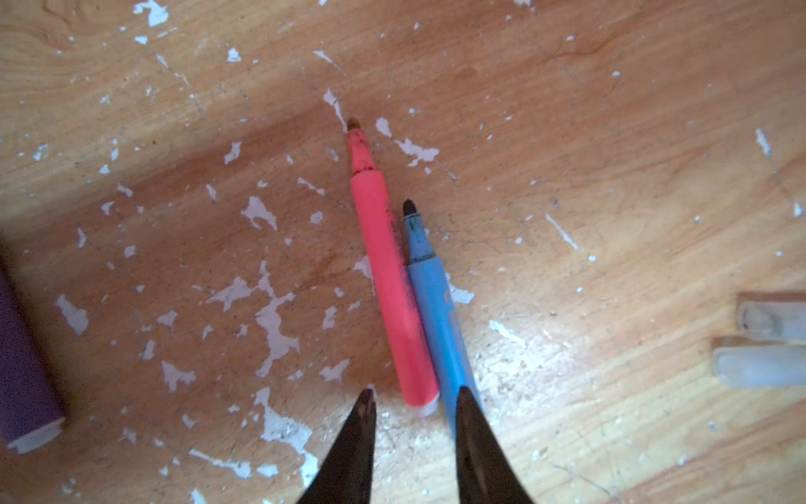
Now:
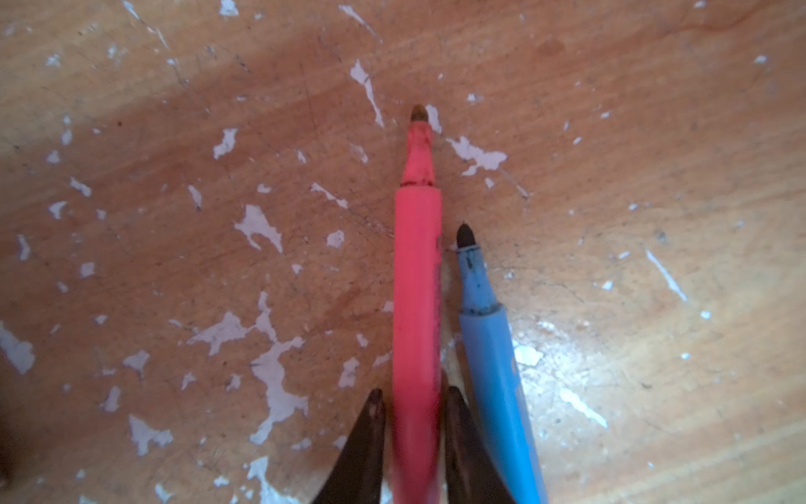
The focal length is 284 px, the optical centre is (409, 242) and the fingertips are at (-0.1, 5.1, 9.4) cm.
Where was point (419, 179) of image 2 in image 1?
[362, 167]
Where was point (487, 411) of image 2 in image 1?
[429, 333]
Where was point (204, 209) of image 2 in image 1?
[218, 201]
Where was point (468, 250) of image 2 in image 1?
[410, 216]
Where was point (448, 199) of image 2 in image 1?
[397, 184]
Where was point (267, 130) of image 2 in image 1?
[264, 141]
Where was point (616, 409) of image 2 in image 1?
[531, 333]
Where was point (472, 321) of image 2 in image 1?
[414, 267]
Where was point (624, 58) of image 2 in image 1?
[519, 77]
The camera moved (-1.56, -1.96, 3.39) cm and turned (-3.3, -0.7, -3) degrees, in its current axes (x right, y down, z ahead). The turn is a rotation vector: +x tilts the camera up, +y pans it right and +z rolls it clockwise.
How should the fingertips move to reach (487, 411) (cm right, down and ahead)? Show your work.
In image 1: (429, 333)
Lens distortion: small
Corrected for the turn = (429, 333) rotated by (3.3, 0.7, 3) degrees = (428, 316)
Parallax in y = 316 - 411 = -95 px
Pixels from centre = 316 - 242 = 74 px
Depth = (focal length * move down - pixels from centre * move ahead) / parallax = (284 * (-1.96) - 74 * 3.39) / (-95) = (-556.64 - 250.86) / (-95) = -807.5 / (-95) = 8.5 cm
Right of the camera ~ 2.3 cm
Down from the camera ~ 4.8 cm
From the fingertips = (right, down, depth) - fingertips = (2.3, 4.8, 8.5) - (-0.1, 5.1, 9.4) = (2.4, -0.3, -0.9) cm
Would the fingertips close on that exact spot? maybe
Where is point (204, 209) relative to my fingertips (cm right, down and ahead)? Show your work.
In image 1: (218, 201)
Lens distortion: small
Corrected for the turn = (218, 201) rotated by (3.3, 0.7, 3) degrees = (224, 175)
Parallax in y = 175 - 209 = -34 px
Pixels from centre = 175 - 242 = -67 px
Depth = (focal length * move down - pixels from centre * move ahead) / parallax = (284 * (-1.96) - (-67) * 3.39) / (-34) = (-556.64 - (-227.13)) / (-34) = -329.51 / (-34) = 9.7 cm
Right of the camera = (x - centre x) * depth / focal length = (204 - 409) * 9.7 / 284 = -7.0 cm
Down from the camera = (y - centre y) * depth / focal length = (209 - 242) * 9.7 / 284 = -1.1 cm
From the fingertips = (right, down, depth) - fingertips = (-7.0, -1.1, 9.7) - (-0.1, 5.1, 9.4) = (-6.9, -6.2, 0.3) cm
Would the fingertips close on that exact spot? no
